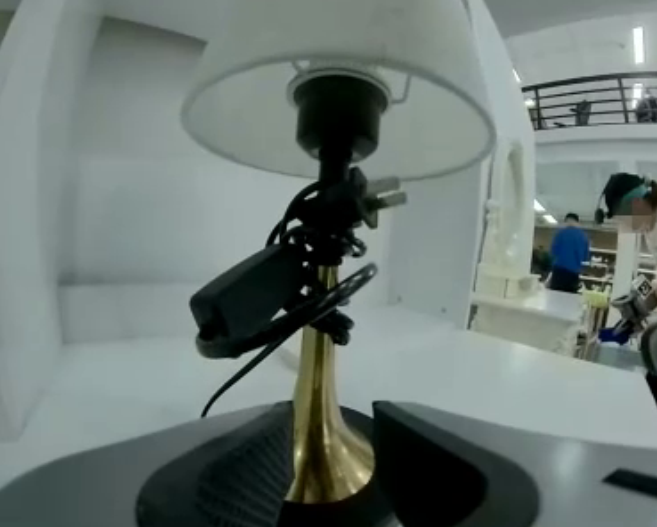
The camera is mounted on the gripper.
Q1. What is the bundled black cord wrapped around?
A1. The stem of the lamp.

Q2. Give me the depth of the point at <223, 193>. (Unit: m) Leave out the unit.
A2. 0.436

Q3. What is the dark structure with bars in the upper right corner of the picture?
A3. It is a black railing along an upper level.

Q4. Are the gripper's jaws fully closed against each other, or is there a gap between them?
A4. The gripper is partly open, with a gap between its two black jaws.

